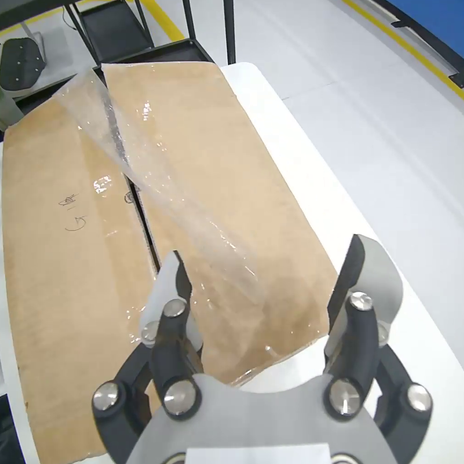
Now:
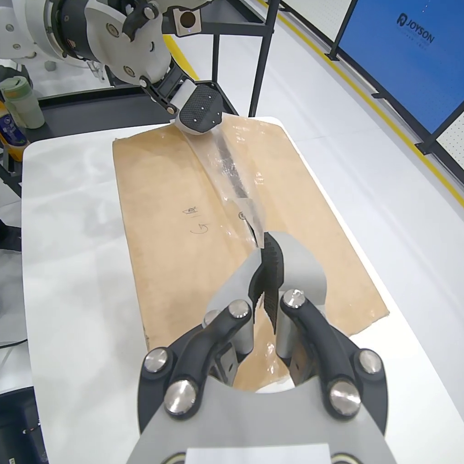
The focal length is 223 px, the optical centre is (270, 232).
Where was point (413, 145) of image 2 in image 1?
[447, 78]
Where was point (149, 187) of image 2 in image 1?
[28, 179]
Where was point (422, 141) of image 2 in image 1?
[457, 72]
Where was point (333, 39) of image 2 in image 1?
out of view
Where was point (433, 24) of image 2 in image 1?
out of view
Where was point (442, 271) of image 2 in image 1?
out of view
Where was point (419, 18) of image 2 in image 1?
out of view
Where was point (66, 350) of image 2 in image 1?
hidden
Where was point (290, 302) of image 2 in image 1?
moved
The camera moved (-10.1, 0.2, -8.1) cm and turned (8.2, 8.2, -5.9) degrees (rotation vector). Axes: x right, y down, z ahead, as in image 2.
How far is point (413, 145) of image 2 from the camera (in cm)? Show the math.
In image 1: (447, 78)
Lens distortion: too large to triangulate
Depth by eye ≈ 190.0 cm
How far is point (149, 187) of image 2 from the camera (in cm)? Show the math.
In image 1: (28, 179)
Lens distortion: too large to triangulate
Depth by eye ≈ 24.0 cm
